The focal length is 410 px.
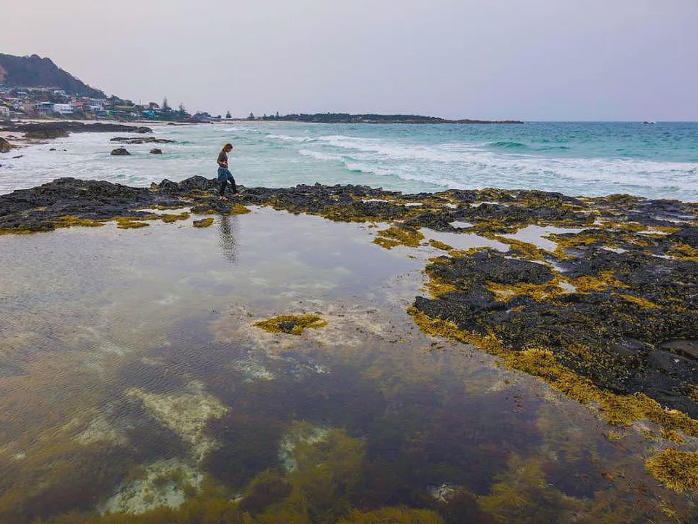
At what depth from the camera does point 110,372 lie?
5.00m

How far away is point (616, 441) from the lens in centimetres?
422

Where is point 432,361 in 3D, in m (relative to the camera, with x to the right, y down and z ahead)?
(1.12, 1.34, 5.53)

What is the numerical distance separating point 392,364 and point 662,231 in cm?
1229

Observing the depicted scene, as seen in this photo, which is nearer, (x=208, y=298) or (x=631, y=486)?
(x=631, y=486)

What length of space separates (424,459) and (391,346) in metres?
2.09

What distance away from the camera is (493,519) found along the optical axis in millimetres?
3324

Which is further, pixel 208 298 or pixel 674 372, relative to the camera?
pixel 208 298

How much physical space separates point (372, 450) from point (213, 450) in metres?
1.52

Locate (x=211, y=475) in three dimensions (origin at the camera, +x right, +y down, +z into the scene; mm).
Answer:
(-1216, 1890, 3615)

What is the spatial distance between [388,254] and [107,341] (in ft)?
21.0

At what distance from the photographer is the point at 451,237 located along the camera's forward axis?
12055 mm

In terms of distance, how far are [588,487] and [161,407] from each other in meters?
4.26

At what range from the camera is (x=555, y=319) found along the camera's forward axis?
6.63 meters

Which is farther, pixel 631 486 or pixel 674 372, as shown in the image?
pixel 674 372

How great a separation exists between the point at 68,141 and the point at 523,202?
53.9 meters

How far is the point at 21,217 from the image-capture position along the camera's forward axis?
12295mm

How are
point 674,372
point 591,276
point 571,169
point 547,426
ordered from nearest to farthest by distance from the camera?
point 547,426
point 674,372
point 591,276
point 571,169

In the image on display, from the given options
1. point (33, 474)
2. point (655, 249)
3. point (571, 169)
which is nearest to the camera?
point (33, 474)

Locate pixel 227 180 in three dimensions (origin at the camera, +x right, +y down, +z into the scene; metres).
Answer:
(-5.48, -3.66, 18.46)

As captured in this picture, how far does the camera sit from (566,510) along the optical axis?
3.43 m

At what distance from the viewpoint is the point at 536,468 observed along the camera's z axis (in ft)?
12.6

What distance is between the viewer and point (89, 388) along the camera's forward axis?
15.4 feet
